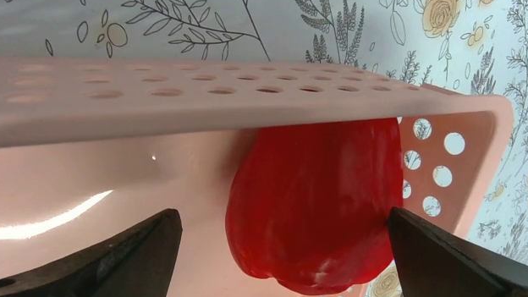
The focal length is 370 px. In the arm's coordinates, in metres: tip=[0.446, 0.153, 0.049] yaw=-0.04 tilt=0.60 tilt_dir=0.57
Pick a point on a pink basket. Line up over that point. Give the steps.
Pink basket: at (48, 196)
Going straight down, the gripper lands at: (283, 214)
Error right in the picture ≈ -0.081 m
Error up in the picture ≈ 0.011 m
Picture right, in the arm's axes = (cos(yaw), sin(yaw)) = (cos(-0.04), sin(-0.04)) = (0.999, -0.040)
Picture up, in the arm's axes = (-sin(yaw), cos(yaw)) = (0.040, 0.999)
Move = error right × picture right + error up × picture up = -0.081 × (0.999, -0.040) + 0.011 × (0.040, 0.999) = (-0.080, 0.014) m
New position = tip + move = (0.446, 0.153) + (-0.080, 0.014) = (0.366, 0.167) m
Distance to move = √((-0.080)² + 0.014²) = 0.081 m
Lined up to begin with (within 0.02 m)? 0.081 ≥ 0.02, so no
